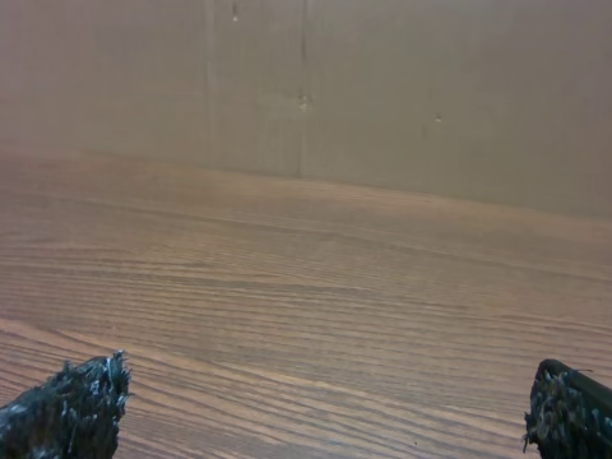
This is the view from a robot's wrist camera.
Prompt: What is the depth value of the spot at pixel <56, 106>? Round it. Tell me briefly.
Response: Roughly 70 centimeters from the viewpoint.

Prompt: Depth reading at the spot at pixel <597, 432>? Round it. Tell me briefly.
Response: Maybe 7 centimeters.

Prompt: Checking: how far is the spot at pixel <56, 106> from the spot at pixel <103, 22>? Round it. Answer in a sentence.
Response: They're about 17 centimeters apart.

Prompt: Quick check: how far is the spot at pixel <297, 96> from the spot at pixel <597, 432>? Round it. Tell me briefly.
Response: Around 58 centimeters.

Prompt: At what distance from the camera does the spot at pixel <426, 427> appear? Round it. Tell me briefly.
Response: Looks like 28 centimeters.

